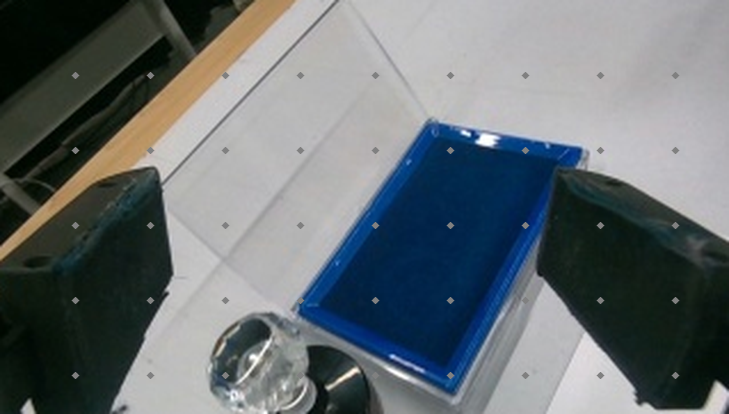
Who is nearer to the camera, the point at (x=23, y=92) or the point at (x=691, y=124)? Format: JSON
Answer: {"estimate": "point at (x=691, y=124)"}
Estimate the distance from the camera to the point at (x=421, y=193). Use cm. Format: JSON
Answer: {"estimate_cm": 25.5}
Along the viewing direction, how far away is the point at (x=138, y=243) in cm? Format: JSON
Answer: {"estimate_cm": 8.6}
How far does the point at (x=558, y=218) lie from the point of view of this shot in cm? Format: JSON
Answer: {"estimate_cm": 10.3}
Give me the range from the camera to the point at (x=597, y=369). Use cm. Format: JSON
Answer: {"estimate_cm": 19.1}
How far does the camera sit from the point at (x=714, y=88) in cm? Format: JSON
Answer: {"estimate_cm": 26.4}
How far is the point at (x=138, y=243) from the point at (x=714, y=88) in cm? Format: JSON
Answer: {"estimate_cm": 28.8}
